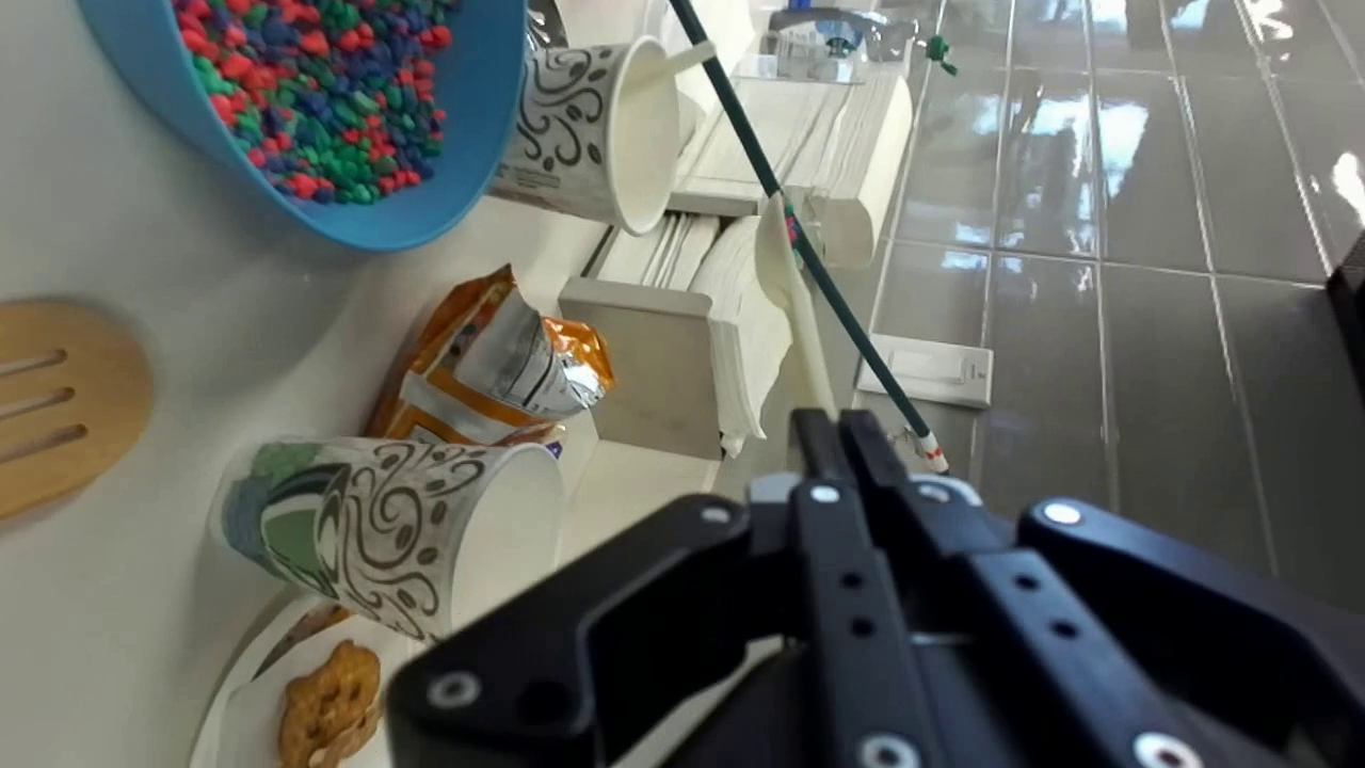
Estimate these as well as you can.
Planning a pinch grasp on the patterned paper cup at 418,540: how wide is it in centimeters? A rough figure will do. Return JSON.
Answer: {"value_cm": 7}
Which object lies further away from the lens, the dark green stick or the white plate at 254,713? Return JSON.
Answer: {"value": "dark green stick"}
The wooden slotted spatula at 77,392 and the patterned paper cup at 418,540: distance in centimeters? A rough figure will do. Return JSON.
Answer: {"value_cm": 11}
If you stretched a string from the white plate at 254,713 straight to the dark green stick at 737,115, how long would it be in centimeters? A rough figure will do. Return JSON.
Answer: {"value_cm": 35}
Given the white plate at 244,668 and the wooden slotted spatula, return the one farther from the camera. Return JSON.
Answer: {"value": "white plate"}
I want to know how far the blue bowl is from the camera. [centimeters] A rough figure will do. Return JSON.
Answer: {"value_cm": 33}
